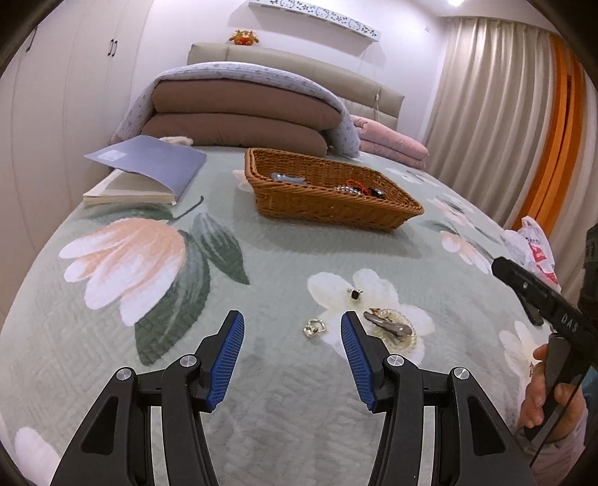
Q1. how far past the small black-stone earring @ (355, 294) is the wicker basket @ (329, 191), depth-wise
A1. The distance from the camera to the wicker basket @ (329, 191) exceeds that to the small black-stone earring @ (355, 294) by 6.5 cm.

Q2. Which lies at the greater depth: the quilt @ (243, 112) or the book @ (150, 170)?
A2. Out of the quilt @ (243, 112) and the book @ (150, 170), the one further from the camera is the quilt.

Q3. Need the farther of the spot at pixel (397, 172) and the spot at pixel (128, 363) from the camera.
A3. Of the spot at pixel (397, 172) and the spot at pixel (128, 363), the one with the larger depth is the spot at pixel (397, 172).

